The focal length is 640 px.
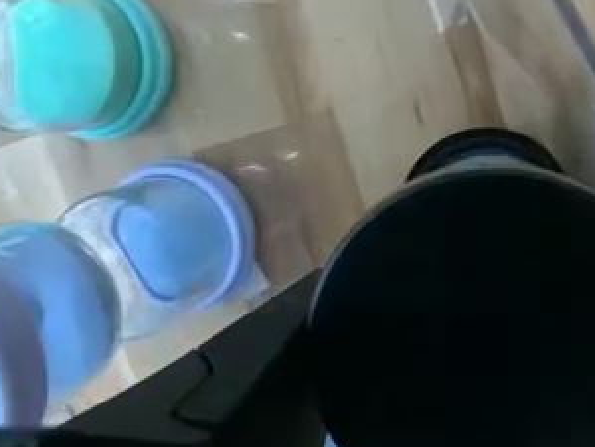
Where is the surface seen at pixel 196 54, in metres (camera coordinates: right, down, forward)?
(-0.028, -0.049, 0.190)

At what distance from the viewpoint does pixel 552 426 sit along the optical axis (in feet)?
0.252

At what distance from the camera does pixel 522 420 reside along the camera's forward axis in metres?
0.078

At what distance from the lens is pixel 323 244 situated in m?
0.191

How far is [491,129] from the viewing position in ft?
0.555

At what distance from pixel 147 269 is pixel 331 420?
3.38 inches

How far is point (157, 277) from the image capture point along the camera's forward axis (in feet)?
0.531

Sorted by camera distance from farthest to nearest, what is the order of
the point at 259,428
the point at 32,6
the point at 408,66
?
the point at 408,66, the point at 32,6, the point at 259,428

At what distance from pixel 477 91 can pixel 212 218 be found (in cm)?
8.0

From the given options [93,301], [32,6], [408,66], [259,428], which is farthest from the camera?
[408,66]

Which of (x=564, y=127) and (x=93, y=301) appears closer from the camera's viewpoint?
(x=93, y=301)

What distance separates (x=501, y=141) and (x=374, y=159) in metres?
0.036

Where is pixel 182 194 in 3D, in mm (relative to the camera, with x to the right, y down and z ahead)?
(-30, -8, 181)

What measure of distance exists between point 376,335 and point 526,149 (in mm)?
101

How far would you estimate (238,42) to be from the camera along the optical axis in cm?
18.6

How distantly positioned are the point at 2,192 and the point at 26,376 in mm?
131

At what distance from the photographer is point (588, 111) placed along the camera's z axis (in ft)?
0.529

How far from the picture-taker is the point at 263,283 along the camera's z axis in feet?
0.653

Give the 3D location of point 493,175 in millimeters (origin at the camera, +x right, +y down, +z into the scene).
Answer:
(24, -6, 75)

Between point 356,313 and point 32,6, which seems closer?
point 356,313

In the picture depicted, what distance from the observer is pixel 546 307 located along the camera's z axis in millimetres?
75

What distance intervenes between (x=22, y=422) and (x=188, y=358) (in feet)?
0.126

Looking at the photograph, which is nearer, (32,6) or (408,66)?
(32,6)
